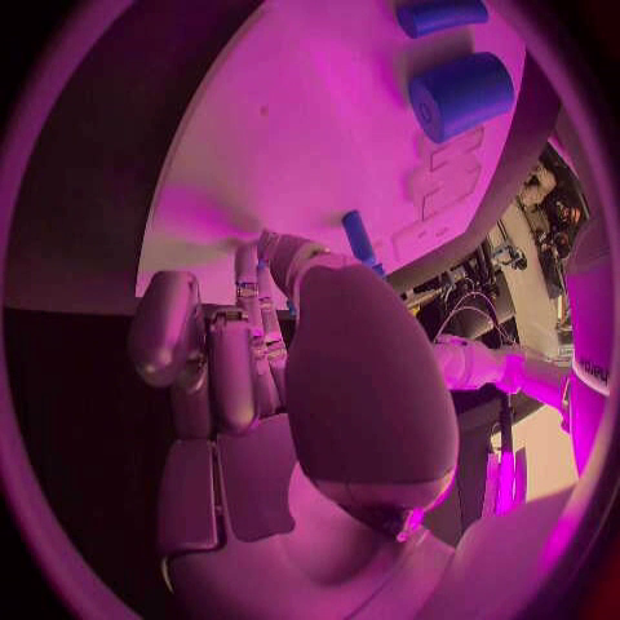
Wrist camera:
the point at 264,200 camera depth (millimeters):
111
distance between the point at 404,131 and the point at 342,159 (millimeters):
48
measured depth of the point at 404,131 (millimeters):
83
depth of the point at 342,159 (millimeters):
98
z offset the point at 373,196 from the point at 215,160 (millimeters):
64
camera depth of the point at 317,217 (millimeters):
144
the point at 215,160 to the point at 390,257 straight line (millimeters):
272
the point at 390,257 range from camera (millimeters):
268
